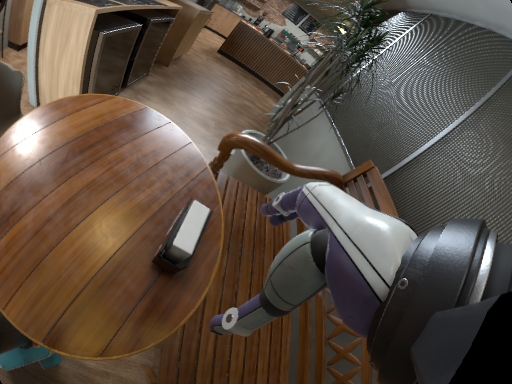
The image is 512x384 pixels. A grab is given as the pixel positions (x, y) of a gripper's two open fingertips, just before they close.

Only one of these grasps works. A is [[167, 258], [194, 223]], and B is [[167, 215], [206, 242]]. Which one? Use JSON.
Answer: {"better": "B", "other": "finger_hits_object"}

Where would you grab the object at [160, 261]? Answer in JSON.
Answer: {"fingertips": [[167, 222], [201, 244]]}

